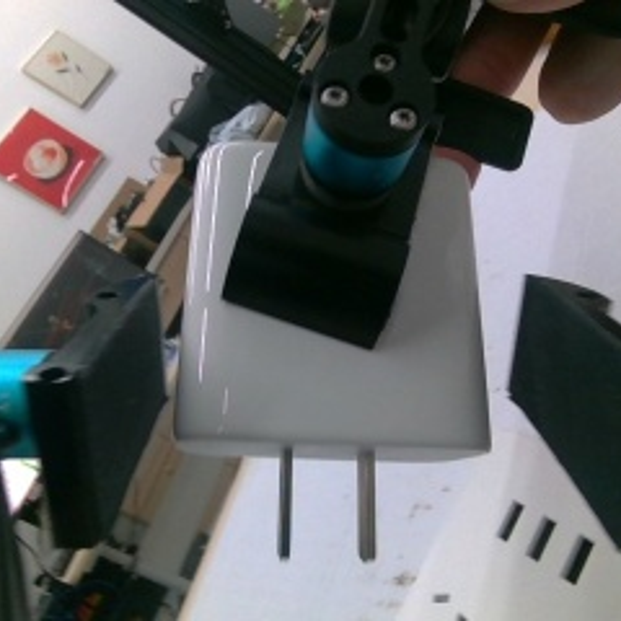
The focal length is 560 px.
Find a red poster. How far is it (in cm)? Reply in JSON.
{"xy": [45, 161], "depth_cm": 334.2}
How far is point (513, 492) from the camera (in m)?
0.184
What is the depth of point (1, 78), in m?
3.338
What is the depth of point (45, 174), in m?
3.327
